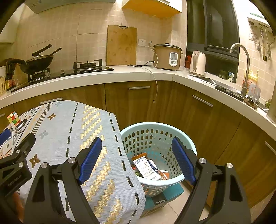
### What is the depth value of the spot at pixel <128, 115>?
67.4 cm

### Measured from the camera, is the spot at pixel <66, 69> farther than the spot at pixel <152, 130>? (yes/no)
yes

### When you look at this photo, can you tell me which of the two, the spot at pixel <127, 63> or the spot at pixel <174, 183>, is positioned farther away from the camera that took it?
the spot at pixel <127, 63>

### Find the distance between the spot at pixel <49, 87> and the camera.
36.8 cm

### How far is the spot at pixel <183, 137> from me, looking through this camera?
36.7 cm

